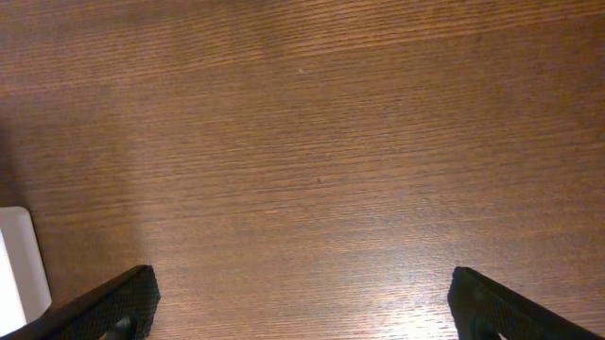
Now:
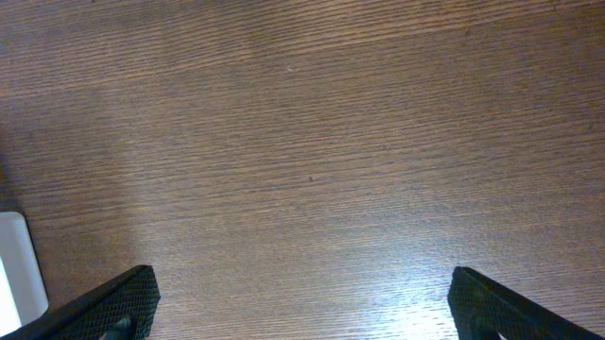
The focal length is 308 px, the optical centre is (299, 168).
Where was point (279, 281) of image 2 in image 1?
[284, 282]
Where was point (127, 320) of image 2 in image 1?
on the gripper
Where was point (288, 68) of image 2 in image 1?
[300, 70]
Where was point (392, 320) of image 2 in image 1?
[396, 323]
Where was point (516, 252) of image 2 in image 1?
[521, 258]
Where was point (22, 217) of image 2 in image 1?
[27, 212]
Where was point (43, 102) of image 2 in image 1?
[51, 97]
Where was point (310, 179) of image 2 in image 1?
[318, 181]
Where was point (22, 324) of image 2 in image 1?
[25, 323]
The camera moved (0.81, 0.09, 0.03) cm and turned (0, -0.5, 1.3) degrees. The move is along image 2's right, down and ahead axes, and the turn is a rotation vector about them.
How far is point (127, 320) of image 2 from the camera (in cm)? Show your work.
Match in image 1: it moves with the camera, so can't triangulate
Estimated depth: about 8.0 cm
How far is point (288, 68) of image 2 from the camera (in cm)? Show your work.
Match in image 1: (300, 70)
Lens distortion: small
With the camera's turn undone = (300, 70) rotated by (0, 0.5, -1.3) degrees = (300, 70)
Parallax in x = 300 - 288 = 12 px
Pixels from centre = 300 - 299 = 1 px
Depth = (focal length * move right - pixels from centre * move ahead) / parallax = (308 * 0.81 - 1 * 0.03) / 12 = (249.48 - 0.03) / 12 = 249.45 / 12 = 20.8 cm
